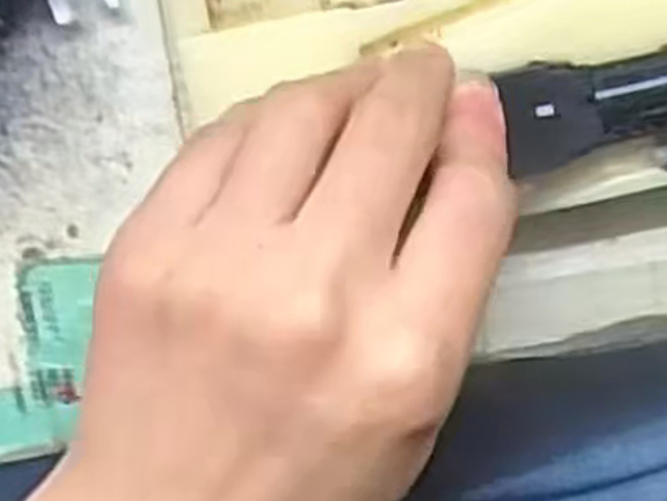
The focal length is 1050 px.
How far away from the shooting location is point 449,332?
182mm

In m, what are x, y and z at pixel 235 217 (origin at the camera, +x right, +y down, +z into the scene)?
(-0.017, -0.006, 0.191)

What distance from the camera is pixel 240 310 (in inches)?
7.10

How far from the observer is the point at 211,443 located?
0.625ft

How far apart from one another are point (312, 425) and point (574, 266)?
110 mm

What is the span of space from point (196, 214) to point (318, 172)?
0.02 m

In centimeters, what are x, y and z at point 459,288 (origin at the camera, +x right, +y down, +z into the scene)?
(2.2, 0.6, 18.6)

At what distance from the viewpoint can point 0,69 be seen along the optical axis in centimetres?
25.7

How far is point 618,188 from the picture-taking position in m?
0.25

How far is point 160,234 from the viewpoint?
192 mm

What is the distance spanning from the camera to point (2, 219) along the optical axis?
262mm

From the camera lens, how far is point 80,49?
0.26 metres

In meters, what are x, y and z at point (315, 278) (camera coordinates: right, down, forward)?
(-0.003, 0.004, 0.180)

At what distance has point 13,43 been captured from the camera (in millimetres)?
255
